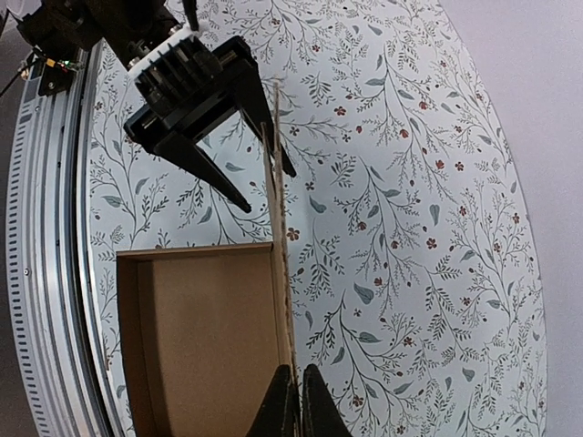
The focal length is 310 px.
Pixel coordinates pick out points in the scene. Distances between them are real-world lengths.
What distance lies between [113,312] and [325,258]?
0.956 ft

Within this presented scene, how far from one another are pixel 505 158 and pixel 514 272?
204 millimetres

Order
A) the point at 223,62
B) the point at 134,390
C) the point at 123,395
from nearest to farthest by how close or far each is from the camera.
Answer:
the point at 223,62, the point at 134,390, the point at 123,395

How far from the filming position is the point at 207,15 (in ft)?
1.506

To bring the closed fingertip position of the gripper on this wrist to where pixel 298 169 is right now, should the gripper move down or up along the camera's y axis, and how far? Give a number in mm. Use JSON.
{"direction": "up", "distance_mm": 116}

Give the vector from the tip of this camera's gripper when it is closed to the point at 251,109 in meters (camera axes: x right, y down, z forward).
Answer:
(-0.028, -0.123, 0.102)

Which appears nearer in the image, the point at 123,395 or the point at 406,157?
the point at 123,395

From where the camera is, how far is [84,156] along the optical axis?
38.6 cm

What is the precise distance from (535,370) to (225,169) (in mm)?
627

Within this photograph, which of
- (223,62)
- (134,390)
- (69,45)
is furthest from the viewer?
(69,45)

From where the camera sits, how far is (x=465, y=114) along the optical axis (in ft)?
1.557

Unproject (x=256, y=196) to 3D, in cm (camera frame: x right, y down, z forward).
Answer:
(-4.7, -2.6, 40.2)

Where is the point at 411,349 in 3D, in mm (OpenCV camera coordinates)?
(164, 183, 383)

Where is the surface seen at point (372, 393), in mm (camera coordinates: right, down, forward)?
(107, 240, 364)

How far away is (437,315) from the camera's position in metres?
0.396

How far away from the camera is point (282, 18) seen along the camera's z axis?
1.550 ft

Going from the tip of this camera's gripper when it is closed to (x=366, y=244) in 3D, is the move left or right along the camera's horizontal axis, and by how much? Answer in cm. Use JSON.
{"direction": "right", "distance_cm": 9.7}

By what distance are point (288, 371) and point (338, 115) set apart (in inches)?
16.22

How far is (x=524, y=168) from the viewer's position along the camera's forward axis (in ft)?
1.467

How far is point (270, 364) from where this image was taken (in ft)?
1.155

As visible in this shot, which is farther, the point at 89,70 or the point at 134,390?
the point at 89,70

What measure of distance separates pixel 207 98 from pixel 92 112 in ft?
1.152

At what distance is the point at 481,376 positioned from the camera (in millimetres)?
383

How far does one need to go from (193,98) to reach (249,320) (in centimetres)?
27.0

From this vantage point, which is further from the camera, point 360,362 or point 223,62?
point 360,362

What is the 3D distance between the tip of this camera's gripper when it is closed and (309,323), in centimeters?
29.5

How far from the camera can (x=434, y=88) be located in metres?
0.477
